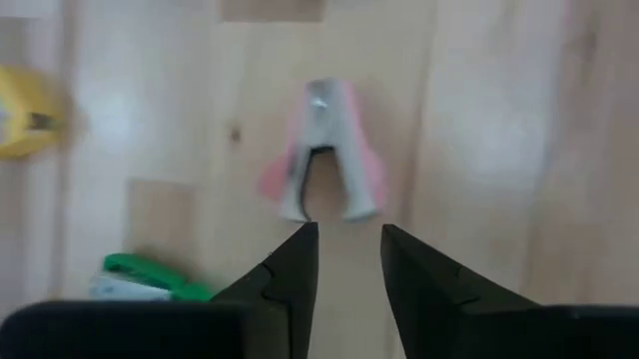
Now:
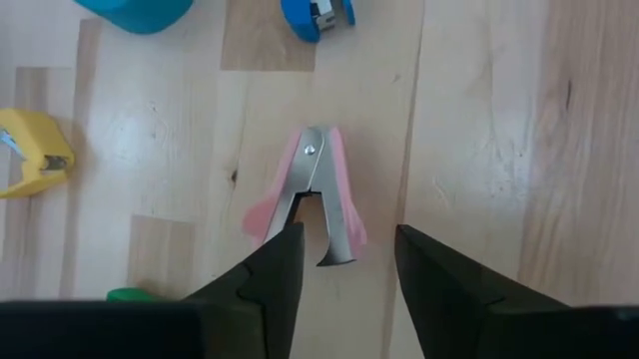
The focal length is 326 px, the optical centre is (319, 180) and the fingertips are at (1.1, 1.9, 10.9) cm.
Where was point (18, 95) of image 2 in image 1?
out of view
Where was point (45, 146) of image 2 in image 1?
[30, 102]
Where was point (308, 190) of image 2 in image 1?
[320, 147]
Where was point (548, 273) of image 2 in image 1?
[555, 233]
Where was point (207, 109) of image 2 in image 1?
[206, 64]
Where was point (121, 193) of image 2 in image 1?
[114, 156]
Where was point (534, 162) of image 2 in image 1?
[551, 118]
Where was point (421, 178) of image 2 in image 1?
[435, 136]
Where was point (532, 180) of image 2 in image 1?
[548, 138]
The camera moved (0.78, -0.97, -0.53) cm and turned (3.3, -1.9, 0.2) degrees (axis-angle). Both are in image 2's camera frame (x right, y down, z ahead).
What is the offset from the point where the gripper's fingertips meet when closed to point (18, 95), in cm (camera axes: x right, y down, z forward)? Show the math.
Same point in image 1: out of view, so can't triangulate
Estimated depth ~ 18.6 cm
Right of the camera ~ -17.4 cm
Down from the camera ~ -4.9 cm
Offset = (right, down, depth) - fingertips = (-17.4, -4.9, 18.6) - (1.1, 1.9, 10.9) = (-18.5, -6.8, 7.7) cm
Between the fingers? no
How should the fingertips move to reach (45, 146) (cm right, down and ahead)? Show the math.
Same point in image 1: (30, 102)
Lens distortion: small
With the camera's turn undone = (30, 102) rotated by (-3.3, 1.9, -0.2) degrees = (52, 124)
Shift in y = 124 - 146 = -22 px
Pixels from centre = 124 - 180 = -56 px
Depth = (focal length * move down - pixels from centre * move ahead) / shift = (326 * (-0.97) - (-56) * (-0.53)) / (-22) = (-316.22 - 29.68) / (-22) = -345.9 / (-22) = 15.7 cm
Right of the camera ~ -13.4 cm
Down from the camera ~ -1.7 cm
Offset = (right, down, depth) - fingertips = (-13.4, -1.7, 15.7) - (1.1, 1.9, 10.9) = (-14.5, -3.6, 4.8) cm
Between the fingers? no
